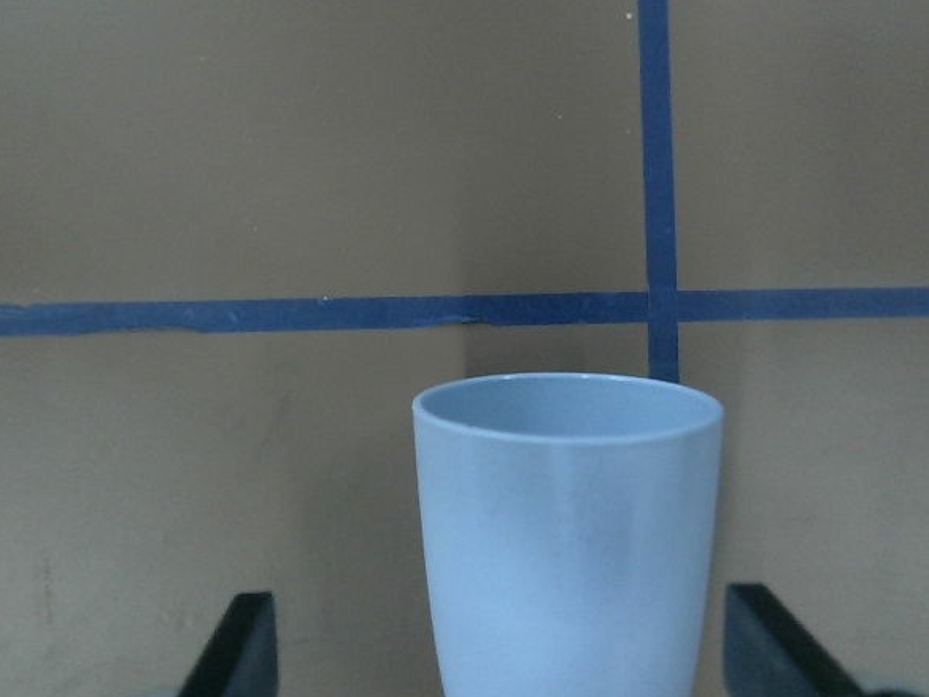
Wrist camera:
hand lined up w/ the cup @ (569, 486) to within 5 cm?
yes
